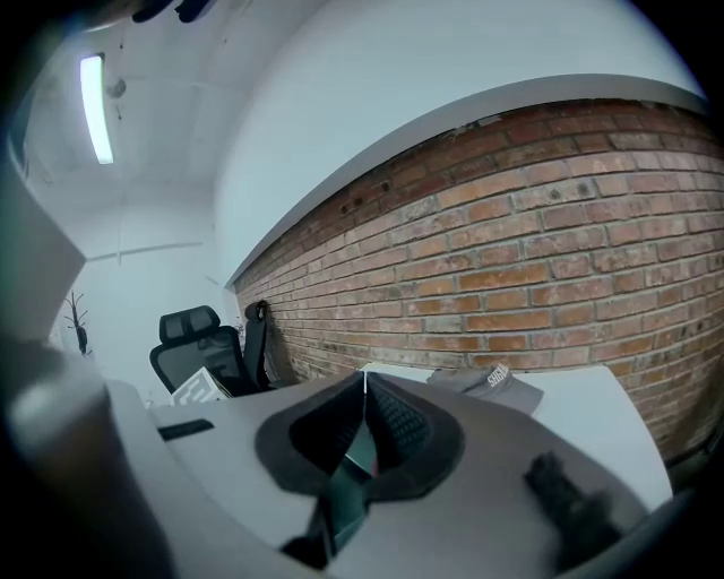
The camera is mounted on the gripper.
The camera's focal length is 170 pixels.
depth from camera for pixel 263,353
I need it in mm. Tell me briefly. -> The distance between the lens and pixel 263,353 is 1122mm.
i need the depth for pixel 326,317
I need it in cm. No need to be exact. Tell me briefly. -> Pixel 326,317 is at a depth of 83cm.
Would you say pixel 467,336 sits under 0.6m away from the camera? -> Yes.
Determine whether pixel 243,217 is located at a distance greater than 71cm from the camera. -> Yes.
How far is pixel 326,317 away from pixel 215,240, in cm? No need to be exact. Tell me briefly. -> Measured point to point, pixel 326,317 and pixel 215,240 are 261cm apart.
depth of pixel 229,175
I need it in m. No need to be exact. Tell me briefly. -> Pixel 229,175 is at a depth of 1.30m.
